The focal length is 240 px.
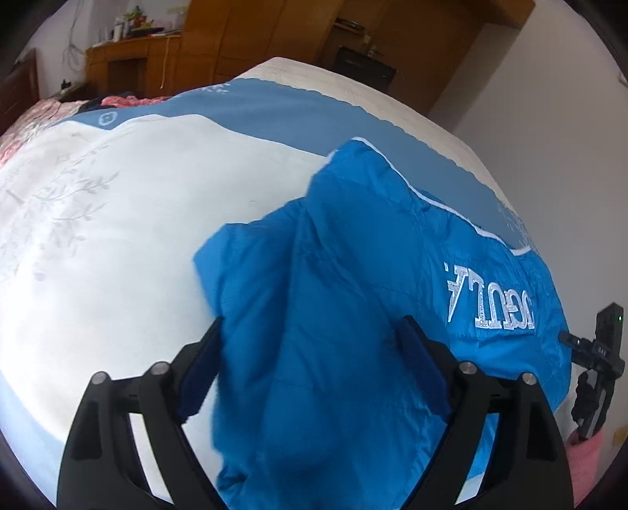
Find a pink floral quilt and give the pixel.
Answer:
[42,117]

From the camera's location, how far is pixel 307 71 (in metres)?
0.593

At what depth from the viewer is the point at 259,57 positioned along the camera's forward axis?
1.265 m

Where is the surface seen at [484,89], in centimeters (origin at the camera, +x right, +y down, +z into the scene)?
(144.0, -139.5, 123.6)

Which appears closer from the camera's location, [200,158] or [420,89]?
[200,158]

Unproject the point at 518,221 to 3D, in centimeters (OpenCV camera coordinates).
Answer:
(68.5, -11.8, 57.5)

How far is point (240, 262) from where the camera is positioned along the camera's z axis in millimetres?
121

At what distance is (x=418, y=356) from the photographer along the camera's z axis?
0.095m

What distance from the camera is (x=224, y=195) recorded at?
195 millimetres

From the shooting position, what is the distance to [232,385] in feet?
0.303

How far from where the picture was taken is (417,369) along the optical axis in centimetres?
9.4

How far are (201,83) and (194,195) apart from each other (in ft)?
6.300

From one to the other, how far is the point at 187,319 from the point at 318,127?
0.325 meters

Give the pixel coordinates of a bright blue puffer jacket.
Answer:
(353, 297)

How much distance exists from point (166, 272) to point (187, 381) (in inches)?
3.77

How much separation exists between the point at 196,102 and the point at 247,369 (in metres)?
0.353

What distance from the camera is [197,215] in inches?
6.87

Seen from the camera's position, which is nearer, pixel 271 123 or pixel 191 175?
pixel 191 175

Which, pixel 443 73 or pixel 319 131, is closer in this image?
pixel 319 131
